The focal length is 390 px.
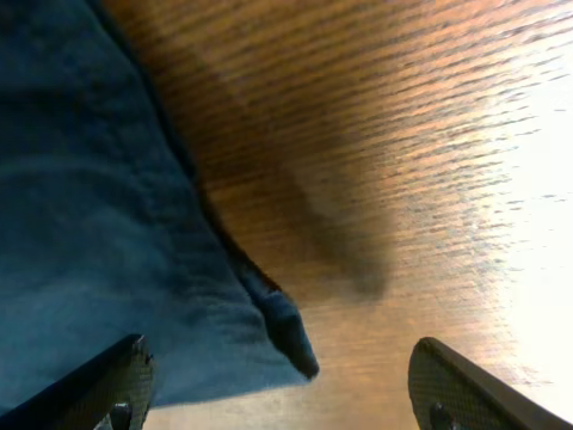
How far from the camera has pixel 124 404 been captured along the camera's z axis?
80 mm

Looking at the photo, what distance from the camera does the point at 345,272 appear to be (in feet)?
0.344

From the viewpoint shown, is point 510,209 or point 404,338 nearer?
point 510,209

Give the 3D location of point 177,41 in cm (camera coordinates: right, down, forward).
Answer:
(-2.2, -3.5, 7.6)

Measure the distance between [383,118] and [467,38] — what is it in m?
0.020

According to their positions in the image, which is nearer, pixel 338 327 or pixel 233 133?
pixel 233 133

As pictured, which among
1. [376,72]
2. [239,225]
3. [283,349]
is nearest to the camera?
[376,72]

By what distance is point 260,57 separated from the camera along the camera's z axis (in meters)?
0.076

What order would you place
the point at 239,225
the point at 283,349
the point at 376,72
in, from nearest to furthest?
the point at 376,72 → the point at 239,225 → the point at 283,349

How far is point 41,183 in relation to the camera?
0.097 m

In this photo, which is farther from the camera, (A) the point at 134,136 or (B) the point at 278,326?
(B) the point at 278,326

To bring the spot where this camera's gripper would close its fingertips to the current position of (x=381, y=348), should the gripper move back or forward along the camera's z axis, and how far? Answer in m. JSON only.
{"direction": "forward", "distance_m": 0.026}

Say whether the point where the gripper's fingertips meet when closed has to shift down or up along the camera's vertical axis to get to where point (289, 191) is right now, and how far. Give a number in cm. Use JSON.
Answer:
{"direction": "up", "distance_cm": 4.0}

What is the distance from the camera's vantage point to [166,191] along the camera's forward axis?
96 millimetres

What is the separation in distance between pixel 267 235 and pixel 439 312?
0.053 m

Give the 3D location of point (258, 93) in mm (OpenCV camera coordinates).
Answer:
(-6, -25, 80)

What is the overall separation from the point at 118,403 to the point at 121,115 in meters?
0.061

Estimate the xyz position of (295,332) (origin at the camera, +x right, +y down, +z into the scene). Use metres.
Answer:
(0.003, 0.036, 0.120)

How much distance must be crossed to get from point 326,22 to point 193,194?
5.0 cm

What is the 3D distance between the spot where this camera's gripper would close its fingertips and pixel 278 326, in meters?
0.024

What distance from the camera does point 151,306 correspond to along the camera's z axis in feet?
0.390

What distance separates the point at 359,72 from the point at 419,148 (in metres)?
0.021

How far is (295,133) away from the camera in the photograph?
8.4cm

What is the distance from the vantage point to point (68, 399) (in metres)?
0.061

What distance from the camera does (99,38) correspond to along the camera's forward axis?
0.248 feet

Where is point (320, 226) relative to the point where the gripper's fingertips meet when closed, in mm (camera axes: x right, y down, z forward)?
(10, -32, 2)

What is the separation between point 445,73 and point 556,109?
2.2cm
